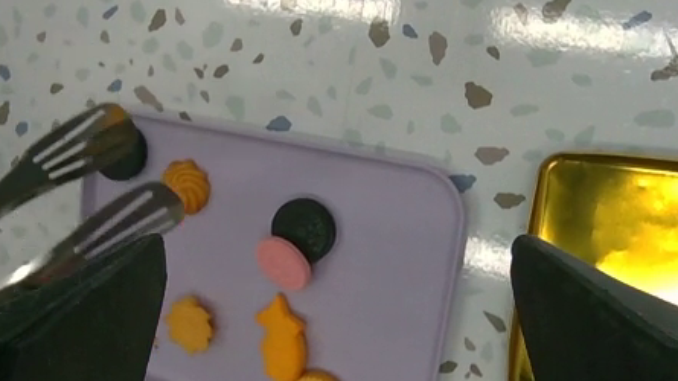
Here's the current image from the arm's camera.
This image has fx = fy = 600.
Q: In normalised coordinates running from -1 at the left edge to +1 at the right edge, is the orange swirl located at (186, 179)'s horizontal coordinate positive or negative? Format: JSON
A: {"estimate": "negative"}
Q: If a scanner read this picture from top to bottom, which of the orange swirl or the pink cookie would get scanned first? Format: JSON
A: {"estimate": "the orange swirl"}
Q: If x were measured rightward from the left edge, which of the orange swirl and the image centre would have the higher x, the centre or the object? Format: JSON
A: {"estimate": "the centre"}
Q: Suppose the pink cookie stays put and the gripper edges right from the camera's view. Does the gap between them shrink? Format: JSON
A: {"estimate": "no"}
